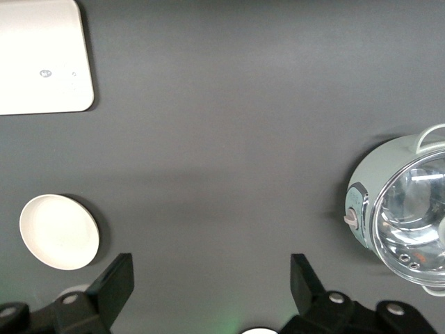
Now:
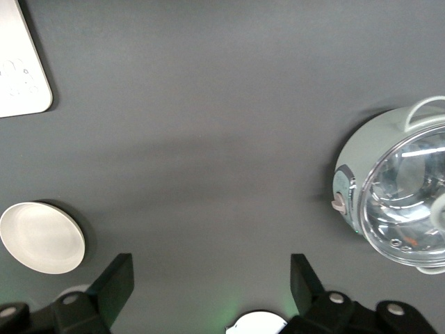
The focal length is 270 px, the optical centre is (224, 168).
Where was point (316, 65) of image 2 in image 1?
[336, 91]
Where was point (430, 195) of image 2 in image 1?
[437, 219]
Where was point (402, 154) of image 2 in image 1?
[412, 178]
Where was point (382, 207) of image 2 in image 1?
[391, 228]
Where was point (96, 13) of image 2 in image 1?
[145, 30]
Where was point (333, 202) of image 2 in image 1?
[345, 217]
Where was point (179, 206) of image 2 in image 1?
[195, 211]
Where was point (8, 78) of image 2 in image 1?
[57, 79]
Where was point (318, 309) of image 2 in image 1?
on the gripper
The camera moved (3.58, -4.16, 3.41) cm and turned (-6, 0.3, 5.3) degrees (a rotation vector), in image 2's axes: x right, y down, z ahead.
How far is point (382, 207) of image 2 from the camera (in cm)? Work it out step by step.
In image 1: (391, 228)
Lens distortion: small
With the camera's turn undone = (391, 228) rotated by (6, -0.3, -5.3) degrees = (390, 184)
Disparity in y = 184 - 207 = -23 px
Pixels from centre = 184 - 168 = 16 px
Depth = (focal length * move down - pixels from centre * move ahead) / disparity = (270 * (-4.16) - 16 * 3.41) / (-23) = (-1123.2 - 54.56) / (-23) = -1177.76 / (-23) = 51.2 cm
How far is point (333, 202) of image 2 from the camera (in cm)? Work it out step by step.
In image 1: (345, 217)
Lens distortion: small
With the camera's turn undone = (345, 217) rotated by (6, -0.3, -5.3) degrees = (345, 177)
Disparity in y = 177 - 202 = -25 px
Pixels from centre = 177 - 168 = 9 px
Depth = (focal length * move down - pixels from centre * move ahead) / disparity = (270 * (-4.16) - 9 * 3.41) / (-25) = (-1123.2 - 30.69) / (-25) = -1153.89 / (-25) = 46.2 cm
